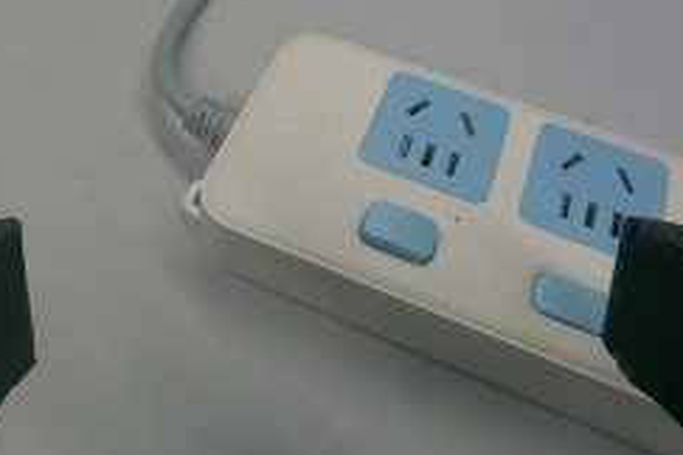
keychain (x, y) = not in the image
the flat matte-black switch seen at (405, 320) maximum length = not in view
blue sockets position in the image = (434, 136)
